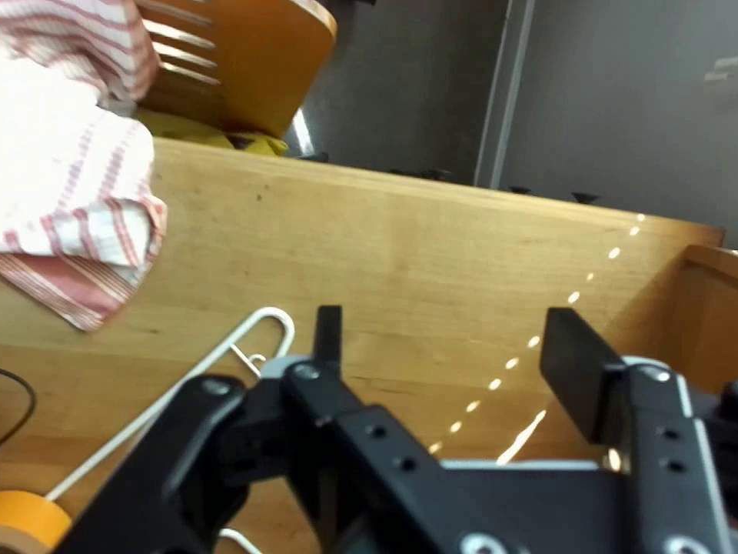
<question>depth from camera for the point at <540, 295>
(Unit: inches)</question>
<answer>22.7in.</answer>
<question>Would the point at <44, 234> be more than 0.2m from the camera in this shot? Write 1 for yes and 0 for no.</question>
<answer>1</answer>
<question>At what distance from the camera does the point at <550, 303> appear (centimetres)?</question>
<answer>58.1cm.</answer>
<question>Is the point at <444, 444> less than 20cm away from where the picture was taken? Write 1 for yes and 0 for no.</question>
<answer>0</answer>
